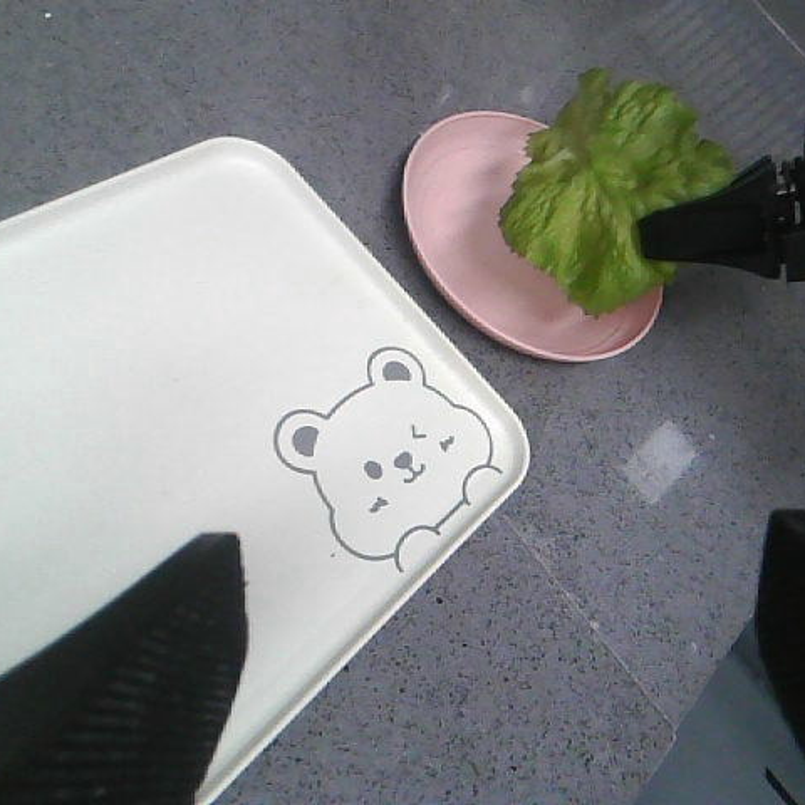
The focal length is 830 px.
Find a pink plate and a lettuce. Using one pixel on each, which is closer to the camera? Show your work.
Pink plate: at (463, 163), depth ≈ 56.8 cm
Lettuce: at (624, 155), depth ≈ 47.2 cm
Compare the depths: 47.2 < 56.8
Closer to the camera: lettuce
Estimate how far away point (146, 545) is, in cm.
37.3
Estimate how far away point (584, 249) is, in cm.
47.9
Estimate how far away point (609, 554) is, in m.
0.490
